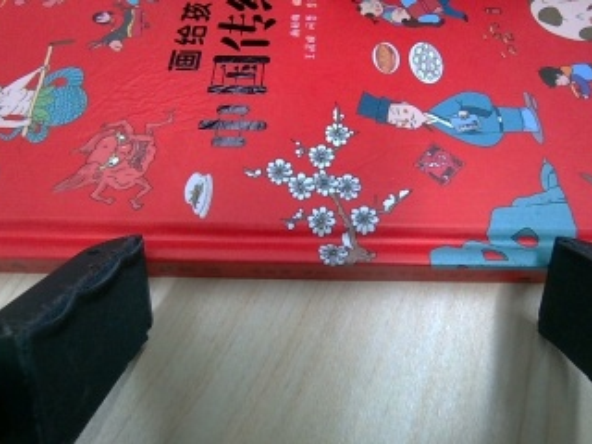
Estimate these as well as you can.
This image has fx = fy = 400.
Point (511, 239) lies at roughly 8.6 cm from the camera.
Point (89, 148) appears at a camera distance of 9.8 cm.
The straight-line distance between point (285, 357) and point (511, 239) is 5.7 cm.
From the viewpoint of this photo, point (39, 135) is 10.0 cm away.
Relative to the camera, point (274, 102) sits at a depth of 10.3 cm.
In camera coordinates, point (522, 202) has a depth of 8.9 cm.
In camera coordinates, point (546, 111) has a depth of 9.9 cm.
Along the camera's viewing axis, point (285, 357) is 9.3 cm out.
